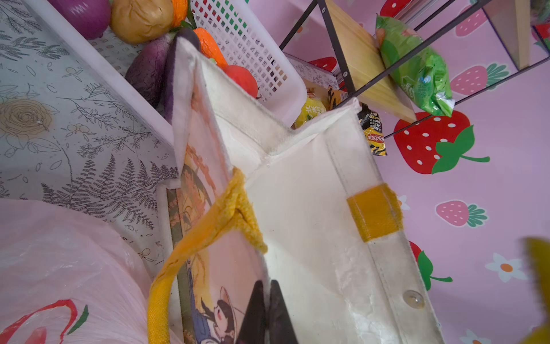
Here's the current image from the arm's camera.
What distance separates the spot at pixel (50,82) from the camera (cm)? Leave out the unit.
23.2
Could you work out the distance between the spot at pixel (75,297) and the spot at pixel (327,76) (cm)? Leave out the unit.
75.0
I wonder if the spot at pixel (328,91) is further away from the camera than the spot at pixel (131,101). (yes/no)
yes
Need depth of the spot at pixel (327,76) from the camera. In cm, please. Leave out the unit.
65.3
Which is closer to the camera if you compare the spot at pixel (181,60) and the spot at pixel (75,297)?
spot at pixel (181,60)
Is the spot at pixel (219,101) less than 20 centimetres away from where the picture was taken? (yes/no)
yes
